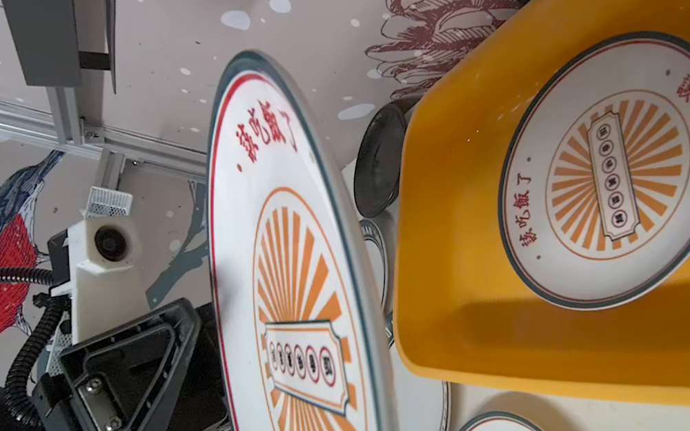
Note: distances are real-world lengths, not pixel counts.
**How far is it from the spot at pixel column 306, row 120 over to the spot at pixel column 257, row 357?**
4.9 in

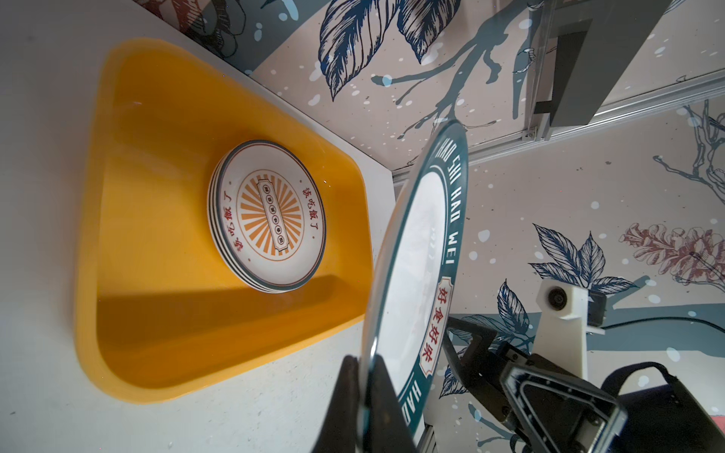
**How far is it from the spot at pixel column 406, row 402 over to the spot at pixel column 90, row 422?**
8.8 in

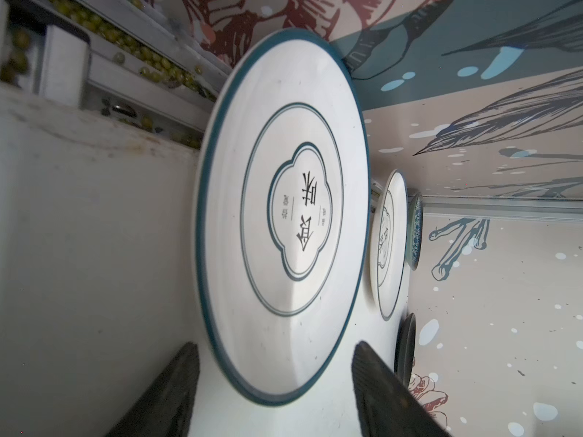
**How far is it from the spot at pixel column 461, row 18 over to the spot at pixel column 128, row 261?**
6.7 in

